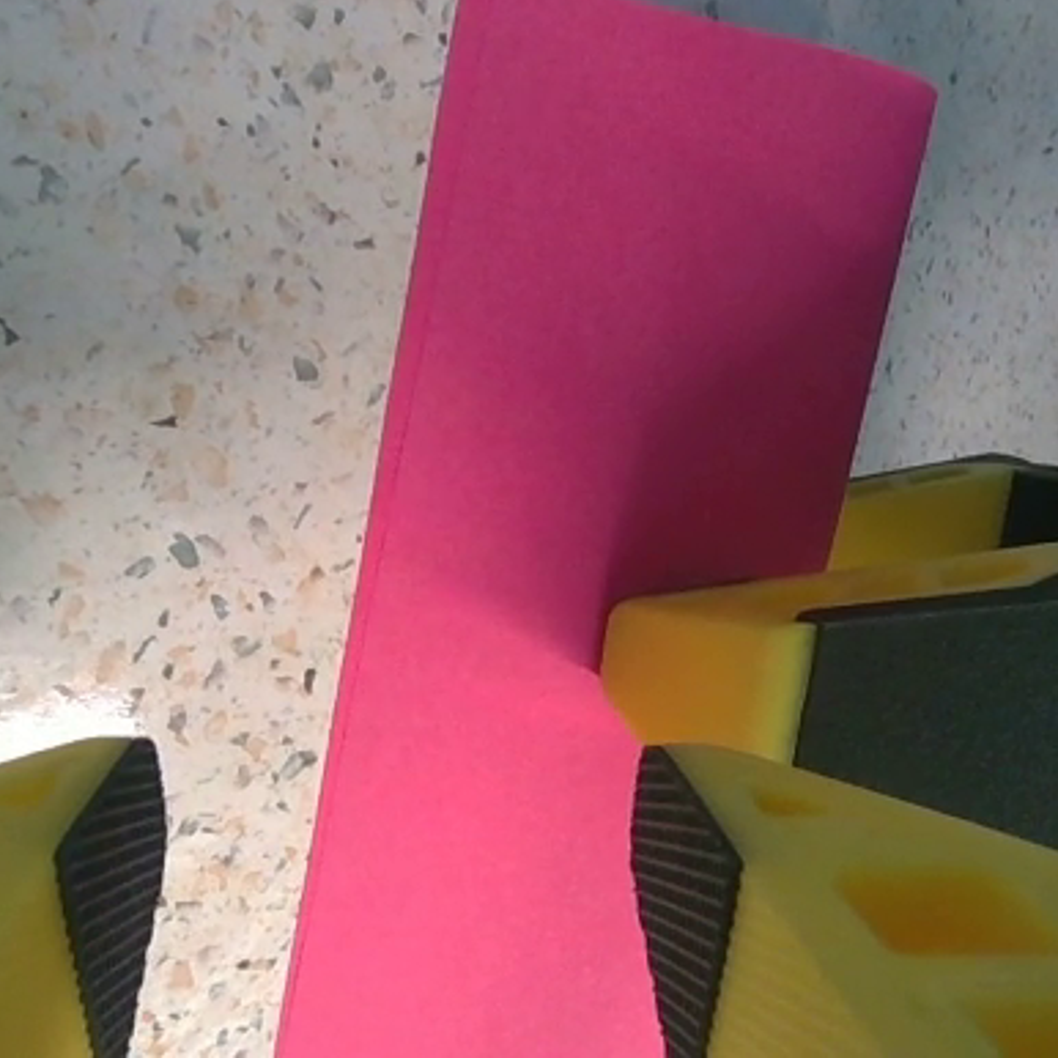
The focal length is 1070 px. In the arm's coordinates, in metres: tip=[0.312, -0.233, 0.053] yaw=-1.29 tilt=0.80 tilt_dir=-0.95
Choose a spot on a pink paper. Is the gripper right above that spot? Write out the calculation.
Pink paper: at (667, 209)
Where the gripper would land: (141, 633)
Offset right in the image: about 0.086 m
Offset up in the image: about 0.045 m
Image right, in the arm's axes = (cos(yaw), sin(yaw)) = (cos(-1.29), sin(-1.29)) = (0.277, -0.961)
Image up, in the arm's axes = (-sin(yaw), cos(yaw)) = (0.961, 0.277)
Move = offset right * image right + offset up * image up = 0.086 * (0.277, -0.961) + 0.045 * (0.961, 0.277) = (0.067, -0.070) m
Target = tip + move = (0.312, -0.233) + (0.067, -0.070) = (0.379, -0.303) m
Distance to move = sqrt(0.067^2 + (-0.070)^2) = 0.097 m
Lined up (within 0.02 m)? 0.097 >= 0.02, so no
